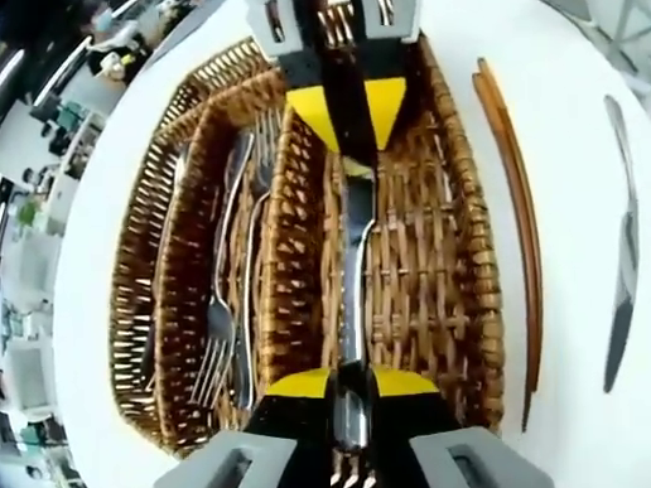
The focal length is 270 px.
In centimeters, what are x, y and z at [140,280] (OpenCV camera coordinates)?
(-16.0, 2.9, 18.9)

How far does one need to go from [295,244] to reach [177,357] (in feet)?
0.355

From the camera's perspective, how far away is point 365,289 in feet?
0.430

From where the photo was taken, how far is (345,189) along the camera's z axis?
151 mm

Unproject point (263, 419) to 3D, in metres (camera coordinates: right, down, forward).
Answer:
(-0.020, 0.053, 0.067)

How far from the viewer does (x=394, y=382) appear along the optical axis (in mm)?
85

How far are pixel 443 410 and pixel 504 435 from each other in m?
0.071

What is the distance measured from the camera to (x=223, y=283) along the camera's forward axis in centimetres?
16.8

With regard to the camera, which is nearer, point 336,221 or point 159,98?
point 336,221

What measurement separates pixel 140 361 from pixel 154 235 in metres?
0.112

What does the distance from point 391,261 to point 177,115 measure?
0.260 meters

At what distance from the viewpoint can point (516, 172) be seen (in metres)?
0.120

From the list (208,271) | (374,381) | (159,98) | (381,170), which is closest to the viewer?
(374,381)

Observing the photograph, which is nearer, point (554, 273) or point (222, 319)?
point (554, 273)

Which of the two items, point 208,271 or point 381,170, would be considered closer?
point 381,170

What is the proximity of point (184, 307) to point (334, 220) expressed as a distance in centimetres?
11.2

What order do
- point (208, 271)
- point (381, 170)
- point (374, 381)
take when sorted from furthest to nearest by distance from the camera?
point (208, 271)
point (381, 170)
point (374, 381)

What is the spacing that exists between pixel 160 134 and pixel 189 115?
0.154 feet

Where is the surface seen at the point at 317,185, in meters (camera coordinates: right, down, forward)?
(-0.005, -0.034, 0.154)

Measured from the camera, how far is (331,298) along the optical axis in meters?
0.137

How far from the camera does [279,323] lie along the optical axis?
0.116m

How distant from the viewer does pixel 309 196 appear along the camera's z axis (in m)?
0.148

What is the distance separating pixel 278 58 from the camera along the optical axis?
109 millimetres
